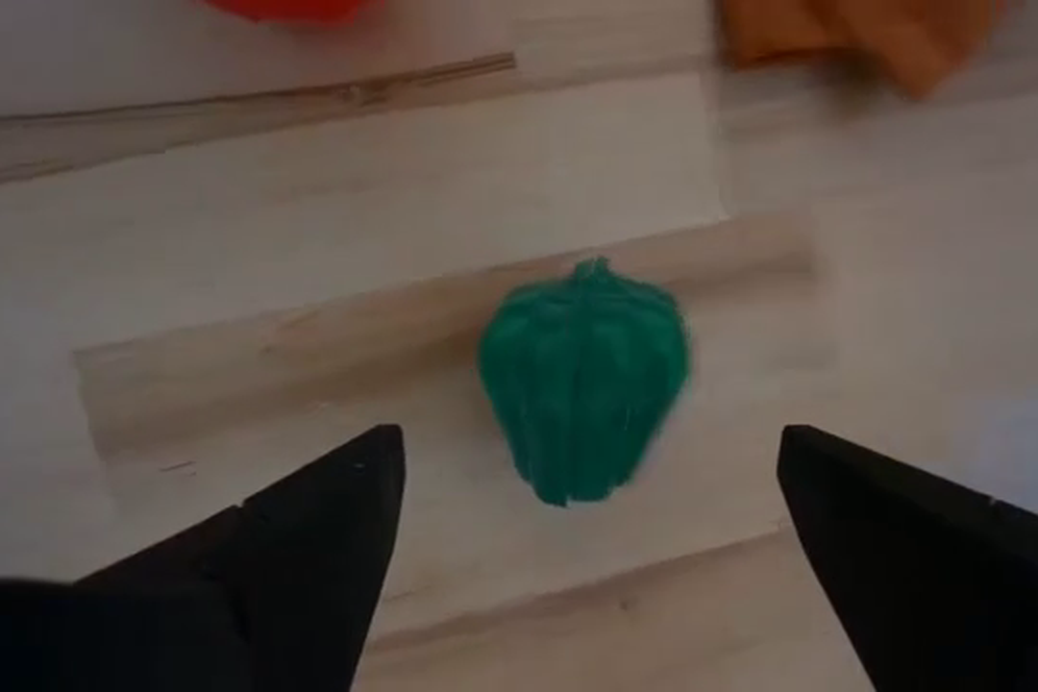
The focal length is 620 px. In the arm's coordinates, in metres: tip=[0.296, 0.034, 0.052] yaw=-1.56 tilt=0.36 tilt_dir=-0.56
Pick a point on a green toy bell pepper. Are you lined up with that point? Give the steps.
Green toy bell pepper: pixel (583, 381)
Where the gripper would land: (560, 433)
Offset right in the image ≈ 0.003 m
Offset up in the image ≈ 0.011 m
Image right, in the arm's axes = (cos(yaw), sin(yaw)) = (cos(-1.56), sin(-1.56)) = (0.011, -1.000)
Image up, in the arm's axes = (-sin(yaw), cos(yaw)) = (1.000, 0.011)
Move = offset right × image right + offset up × image up = 0.003 × (0.011, -1.000) + 0.011 × (1.000, 0.011) = (0.011, -0.003) m
Target = tip + move = (0.296, 0.034) + (0.011, -0.003) = (0.307, 0.031) m
Distance to move = √(0.011² + (-0.003)²) = 0.011 m
Lined up (within 0.02 m)? 0.011 < 0.02, so yes
